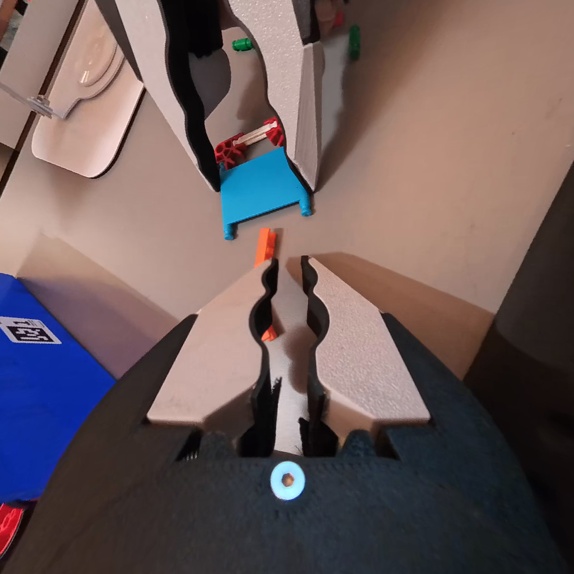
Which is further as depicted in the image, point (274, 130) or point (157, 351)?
point (274, 130)

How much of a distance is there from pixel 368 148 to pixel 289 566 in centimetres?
16.7

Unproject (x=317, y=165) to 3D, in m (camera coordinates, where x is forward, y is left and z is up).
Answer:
(0.145, -0.016, 0.063)

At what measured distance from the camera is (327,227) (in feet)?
0.505

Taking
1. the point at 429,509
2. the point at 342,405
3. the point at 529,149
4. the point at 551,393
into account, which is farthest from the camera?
the point at 529,149

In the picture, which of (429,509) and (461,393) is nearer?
(429,509)

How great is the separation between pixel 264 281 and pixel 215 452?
0.222ft

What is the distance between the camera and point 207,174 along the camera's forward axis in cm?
17.2

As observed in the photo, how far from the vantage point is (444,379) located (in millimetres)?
71

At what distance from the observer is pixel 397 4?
0.159m

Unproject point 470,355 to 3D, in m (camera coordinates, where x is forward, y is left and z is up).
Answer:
(0.116, -0.078, -0.030)

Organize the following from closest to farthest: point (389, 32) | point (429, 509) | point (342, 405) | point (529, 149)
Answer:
point (429, 509) → point (342, 405) → point (529, 149) → point (389, 32)

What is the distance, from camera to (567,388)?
88mm

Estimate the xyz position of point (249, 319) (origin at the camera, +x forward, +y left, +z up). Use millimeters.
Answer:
(92, 13, -11)

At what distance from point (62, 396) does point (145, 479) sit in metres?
0.151

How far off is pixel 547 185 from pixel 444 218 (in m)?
0.039

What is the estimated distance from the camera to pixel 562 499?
0.083 meters

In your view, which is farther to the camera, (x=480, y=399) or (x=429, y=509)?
(x=480, y=399)

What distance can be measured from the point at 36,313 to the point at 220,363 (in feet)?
0.825

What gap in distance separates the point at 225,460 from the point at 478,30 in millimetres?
210

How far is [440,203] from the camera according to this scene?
0.430ft

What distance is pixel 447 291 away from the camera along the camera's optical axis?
124 mm

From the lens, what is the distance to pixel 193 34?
13.8 cm
